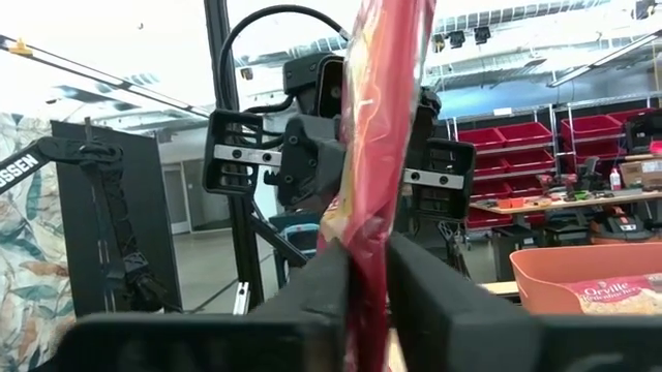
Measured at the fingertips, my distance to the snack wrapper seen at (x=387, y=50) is 5.9cm.
